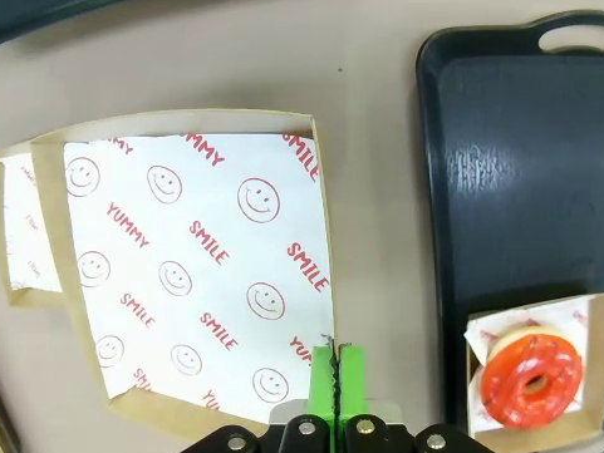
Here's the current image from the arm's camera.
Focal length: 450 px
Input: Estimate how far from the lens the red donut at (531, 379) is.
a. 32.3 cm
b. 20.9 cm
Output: a.
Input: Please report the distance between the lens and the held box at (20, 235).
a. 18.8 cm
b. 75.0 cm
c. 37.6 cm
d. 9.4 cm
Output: c.
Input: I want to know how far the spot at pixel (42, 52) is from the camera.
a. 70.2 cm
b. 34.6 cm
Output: b.
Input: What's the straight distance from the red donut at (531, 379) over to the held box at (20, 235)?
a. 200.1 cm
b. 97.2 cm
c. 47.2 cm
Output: c.
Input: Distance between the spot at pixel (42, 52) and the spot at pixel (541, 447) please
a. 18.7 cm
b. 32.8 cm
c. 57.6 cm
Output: c.
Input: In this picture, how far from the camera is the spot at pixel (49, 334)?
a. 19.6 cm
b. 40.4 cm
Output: b.
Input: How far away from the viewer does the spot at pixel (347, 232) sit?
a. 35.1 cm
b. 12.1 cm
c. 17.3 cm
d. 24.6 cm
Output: a.
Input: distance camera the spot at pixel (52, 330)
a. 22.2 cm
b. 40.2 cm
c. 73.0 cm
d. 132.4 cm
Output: b.
